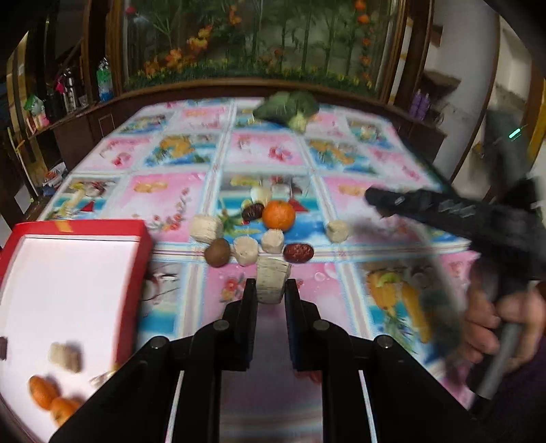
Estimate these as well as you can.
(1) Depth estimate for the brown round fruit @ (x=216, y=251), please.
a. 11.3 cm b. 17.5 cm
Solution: b. 17.5 cm
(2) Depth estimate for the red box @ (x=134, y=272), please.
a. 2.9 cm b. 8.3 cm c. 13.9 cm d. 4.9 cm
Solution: c. 13.9 cm
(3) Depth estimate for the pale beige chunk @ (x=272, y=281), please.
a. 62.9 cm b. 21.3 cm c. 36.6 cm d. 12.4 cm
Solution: d. 12.4 cm
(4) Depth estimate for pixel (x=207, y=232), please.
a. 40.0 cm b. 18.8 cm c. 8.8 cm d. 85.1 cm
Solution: b. 18.8 cm
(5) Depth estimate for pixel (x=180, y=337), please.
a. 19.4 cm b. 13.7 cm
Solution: b. 13.7 cm
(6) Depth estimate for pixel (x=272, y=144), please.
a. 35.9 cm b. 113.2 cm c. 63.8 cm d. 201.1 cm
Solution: a. 35.9 cm
